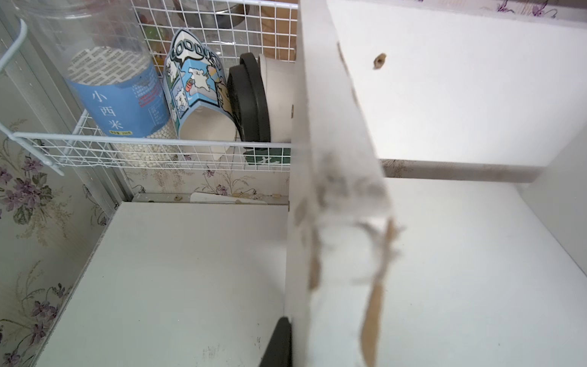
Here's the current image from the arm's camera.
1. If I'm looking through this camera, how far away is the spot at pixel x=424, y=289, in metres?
0.127 m, roughly.
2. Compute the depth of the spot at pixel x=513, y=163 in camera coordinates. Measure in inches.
Roughly 6.3 in.
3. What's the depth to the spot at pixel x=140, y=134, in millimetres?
Somewhere near 229 mm.
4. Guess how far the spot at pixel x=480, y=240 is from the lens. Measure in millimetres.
The depth is 152 mm.
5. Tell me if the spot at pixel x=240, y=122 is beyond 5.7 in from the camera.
Yep.
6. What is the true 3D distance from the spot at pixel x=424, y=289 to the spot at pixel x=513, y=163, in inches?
It's about 4.3 in.
